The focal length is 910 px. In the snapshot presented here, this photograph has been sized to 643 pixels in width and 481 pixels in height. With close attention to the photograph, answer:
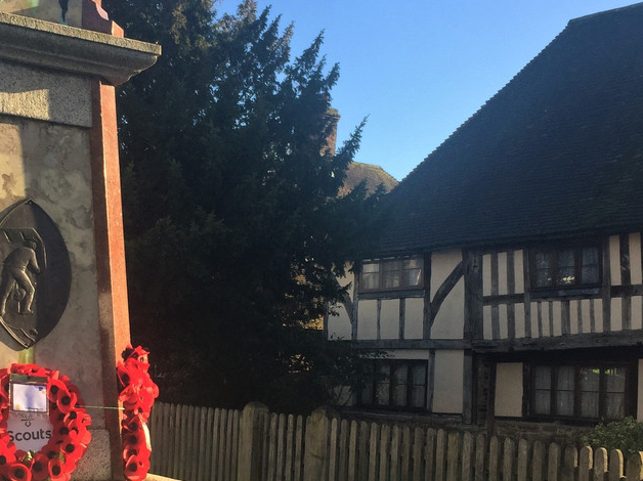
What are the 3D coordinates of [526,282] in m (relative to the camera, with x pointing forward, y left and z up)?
(19.32, -4.38, -0.91)

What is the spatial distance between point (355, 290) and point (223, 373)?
31.0 ft

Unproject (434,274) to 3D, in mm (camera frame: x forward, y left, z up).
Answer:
(21243, -2657, -810)

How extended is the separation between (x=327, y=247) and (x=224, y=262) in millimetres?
1901

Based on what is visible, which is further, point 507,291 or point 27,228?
point 507,291

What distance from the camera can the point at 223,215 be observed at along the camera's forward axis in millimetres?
13536

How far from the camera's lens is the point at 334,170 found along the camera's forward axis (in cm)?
1518

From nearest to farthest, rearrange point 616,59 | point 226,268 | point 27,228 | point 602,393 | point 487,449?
point 27,228
point 487,449
point 226,268
point 602,393
point 616,59

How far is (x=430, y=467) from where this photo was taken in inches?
343

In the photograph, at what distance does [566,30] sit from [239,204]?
48.3 feet

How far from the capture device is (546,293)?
1893 cm

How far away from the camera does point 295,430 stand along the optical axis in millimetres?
10822

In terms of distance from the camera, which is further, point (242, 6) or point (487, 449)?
point (242, 6)

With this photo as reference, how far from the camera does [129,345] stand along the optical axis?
16.2 feet

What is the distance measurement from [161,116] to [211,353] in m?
3.66

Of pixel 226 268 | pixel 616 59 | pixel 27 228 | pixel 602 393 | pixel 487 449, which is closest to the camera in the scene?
pixel 27 228

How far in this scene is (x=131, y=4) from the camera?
1552cm

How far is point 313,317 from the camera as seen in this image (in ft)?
49.2

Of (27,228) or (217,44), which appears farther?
(217,44)

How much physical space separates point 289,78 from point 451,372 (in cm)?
841

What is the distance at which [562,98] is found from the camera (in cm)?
2267

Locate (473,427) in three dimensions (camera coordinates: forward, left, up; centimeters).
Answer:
(2006, -340, -418)

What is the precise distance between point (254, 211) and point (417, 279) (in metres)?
9.18
